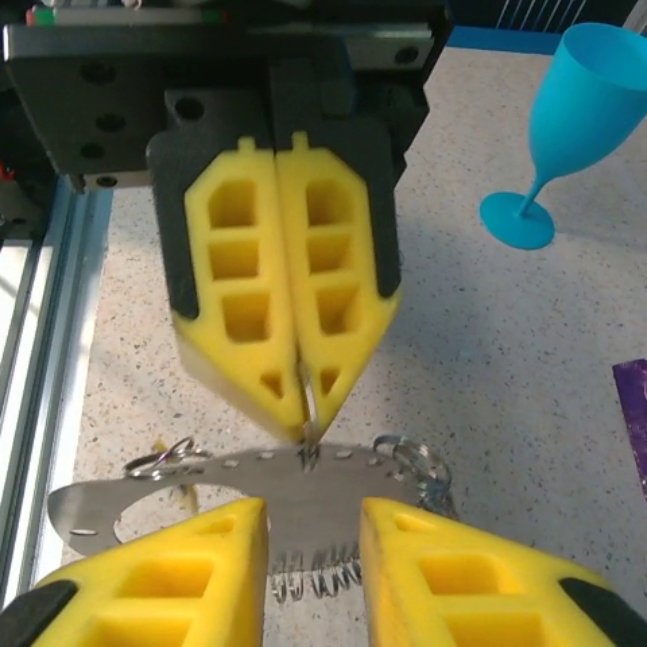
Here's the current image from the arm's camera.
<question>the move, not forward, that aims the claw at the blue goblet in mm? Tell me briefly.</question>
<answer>202 millimeters to the right and 33 millimeters up, roughly.</answer>
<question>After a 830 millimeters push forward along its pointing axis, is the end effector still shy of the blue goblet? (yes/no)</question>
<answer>No</answer>
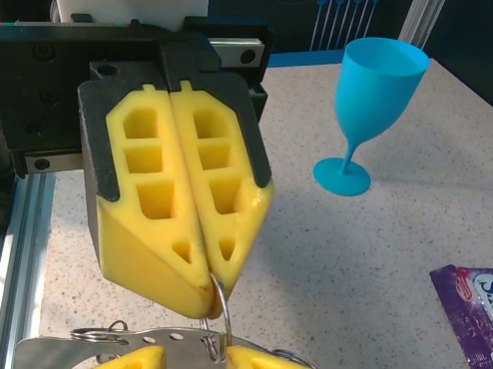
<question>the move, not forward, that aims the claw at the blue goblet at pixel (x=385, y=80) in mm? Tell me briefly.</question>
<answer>185 millimeters to the right and 29 millimeters up, roughly.</answer>
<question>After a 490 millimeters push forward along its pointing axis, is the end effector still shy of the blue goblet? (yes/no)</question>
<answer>No</answer>
